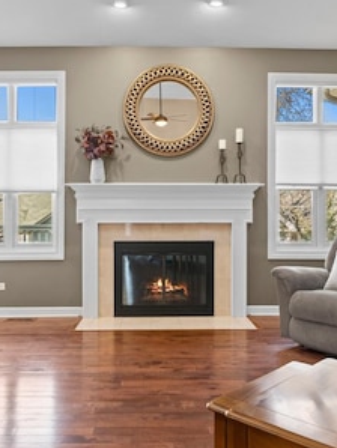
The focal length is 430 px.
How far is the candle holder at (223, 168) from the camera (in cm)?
476.2
